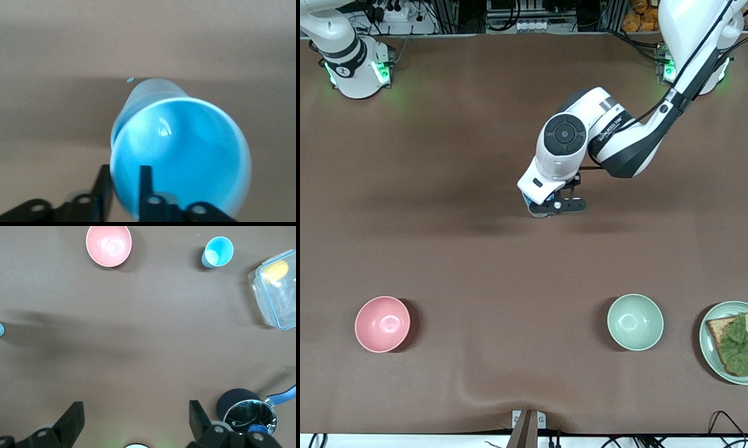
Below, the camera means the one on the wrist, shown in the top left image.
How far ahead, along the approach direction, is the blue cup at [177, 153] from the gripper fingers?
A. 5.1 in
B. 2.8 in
B. 2.8 in
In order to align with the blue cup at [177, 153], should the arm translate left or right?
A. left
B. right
B. right
